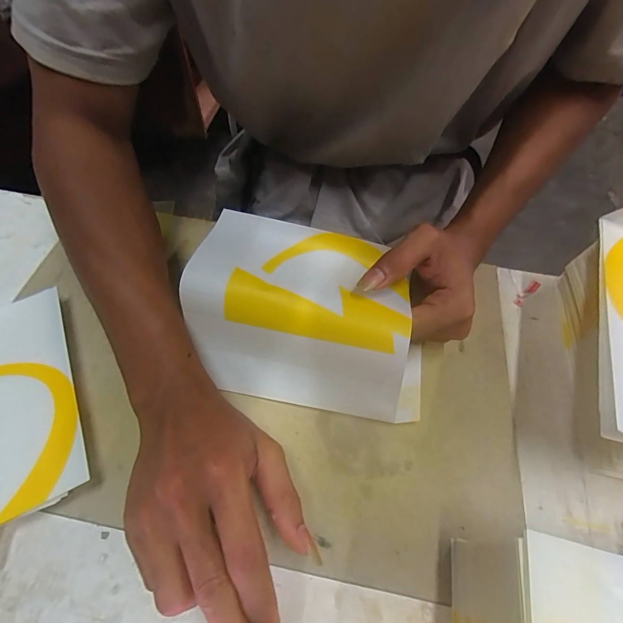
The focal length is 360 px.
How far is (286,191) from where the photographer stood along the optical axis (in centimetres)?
41.5

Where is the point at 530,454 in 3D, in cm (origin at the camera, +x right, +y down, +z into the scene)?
(16.6, 10.8, 26.9)

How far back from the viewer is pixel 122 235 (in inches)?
10.75

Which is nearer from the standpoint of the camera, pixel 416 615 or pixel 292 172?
pixel 416 615

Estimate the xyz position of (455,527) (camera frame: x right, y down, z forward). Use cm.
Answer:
(9.8, 14.7, 24.1)

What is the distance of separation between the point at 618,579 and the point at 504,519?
0.082 m

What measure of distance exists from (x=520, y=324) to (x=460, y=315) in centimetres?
11.5

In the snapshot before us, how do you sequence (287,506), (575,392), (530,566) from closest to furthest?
(530,566) → (287,506) → (575,392)

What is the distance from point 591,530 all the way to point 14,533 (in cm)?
38.9

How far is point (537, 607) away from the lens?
158 mm

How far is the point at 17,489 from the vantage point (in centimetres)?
23.3

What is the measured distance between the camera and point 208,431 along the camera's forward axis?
21.4cm

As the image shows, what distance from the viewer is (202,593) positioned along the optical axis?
17.3 cm

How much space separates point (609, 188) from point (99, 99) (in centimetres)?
188.6

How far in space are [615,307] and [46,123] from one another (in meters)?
0.442

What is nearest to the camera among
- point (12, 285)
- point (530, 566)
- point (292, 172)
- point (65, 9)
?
point (530, 566)

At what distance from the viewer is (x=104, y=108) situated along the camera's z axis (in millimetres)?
289

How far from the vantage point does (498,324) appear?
1.072 ft

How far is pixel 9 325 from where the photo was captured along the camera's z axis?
0.301 meters

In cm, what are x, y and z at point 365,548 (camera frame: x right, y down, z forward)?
(3.5, 15.6, 23.3)

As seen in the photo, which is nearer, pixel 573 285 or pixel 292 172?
pixel 573 285

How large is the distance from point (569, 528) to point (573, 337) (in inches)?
5.99

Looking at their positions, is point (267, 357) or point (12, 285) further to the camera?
point (12, 285)
